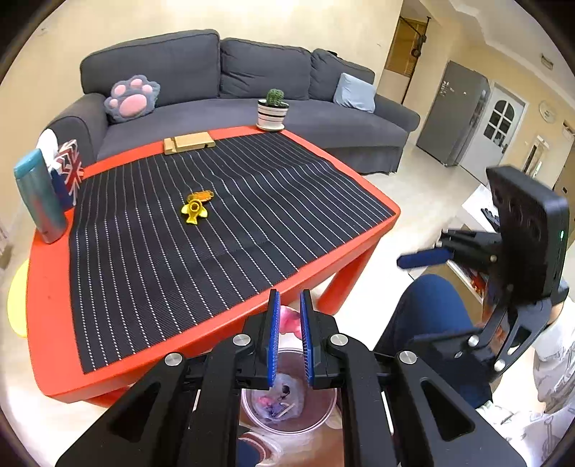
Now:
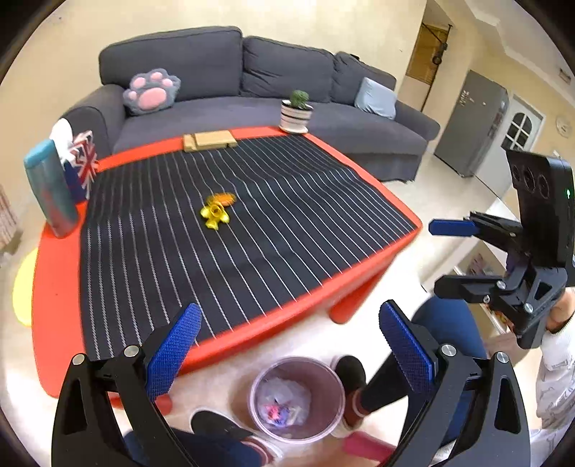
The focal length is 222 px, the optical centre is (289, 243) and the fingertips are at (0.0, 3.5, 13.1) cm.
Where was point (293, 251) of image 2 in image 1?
[270, 241]
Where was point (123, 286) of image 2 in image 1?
[111, 285]
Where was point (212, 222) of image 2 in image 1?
[191, 218]
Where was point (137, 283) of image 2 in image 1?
[123, 281]
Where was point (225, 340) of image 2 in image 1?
[207, 328]
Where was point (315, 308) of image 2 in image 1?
[296, 292]
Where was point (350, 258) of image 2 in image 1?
[326, 245]
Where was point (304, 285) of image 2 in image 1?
[281, 271]
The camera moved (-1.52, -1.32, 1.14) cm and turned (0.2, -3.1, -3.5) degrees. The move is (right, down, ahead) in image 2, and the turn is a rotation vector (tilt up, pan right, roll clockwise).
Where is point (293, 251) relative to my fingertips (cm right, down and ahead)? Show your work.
Same point in image 1: (270, 241)
Lens distortion: small
Corrected for the turn = (270, 241) rotated by (-0.2, 3.1, 3.5) degrees = (282, 241)
Parallax in x = 282 - 293 = -11 px
Pixels from centre = 282 - 289 = -7 px
Depth = (focal length × move right - pixels from centre × move ahead) / parallax = (222 × (-1.52) - (-7) × 1.14) / (-11) = (-337.44 - (-7.98)) / (-11) = -329.46 / (-11) = 30.0 cm
Right of the camera = (x - centre x) × depth / focal length = (293 - 289) × 30.0 / 222 = 0.5 cm
Down from the camera = (y - centre y) × depth / focal length = (251 - 243) × 30.0 / 222 = 1.1 cm
Offset = (right, down, depth) - fingertips = (0.5, 1.1, 30.0) - (0.0, 3.5, 13.1) = (0.5, -2.4, 16.9) cm
Is that point where the fingertips would close? no
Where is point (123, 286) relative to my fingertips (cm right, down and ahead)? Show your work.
Same point in image 1: (111, 285)
Lens distortion: too large to triangulate
Estimated depth ≈ 21.0 cm
Right of the camera ≈ -20.2 cm
Down from the camera ≈ 5.3 cm
Offset = (right, down, depth) - fingertips = (-20.2, 5.3, 21.0) - (0.0, 3.5, 13.1) = (-20.2, 1.8, 7.9) cm
Is that point where the fingertips would close? no
